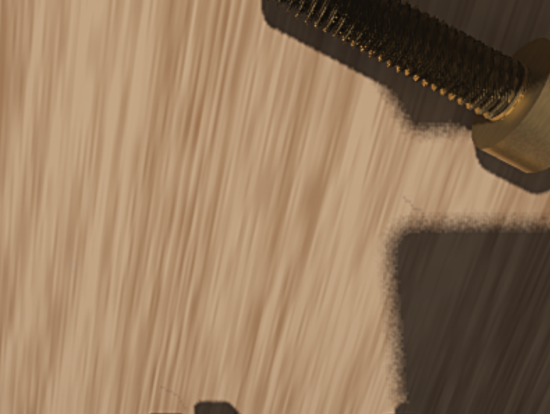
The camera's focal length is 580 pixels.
Seen from the camera, pixel (68, 191) lies at a depth of eleven centimetres.
From the lens, the bolt seen at (456, 64) is about eight centimetres away.
Comparing how far pixel (135, 98) and pixel (81, 403) are from the camera, the nearer is pixel (135, 98).
The direct distance between the bolt seen at (456, 64) and pixel (68, 191) works out to seven centimetres.
The camera depth at pixel (102, 112) is ten centimetres.
The distance between the camera and pixel (217, 269) comes out to eleven centimetres.
Pixel (73, 220) is at a depth of eleven centimetres.
Along the camera's viewing axis, pixel (456, 204) is eleven centimetres out.
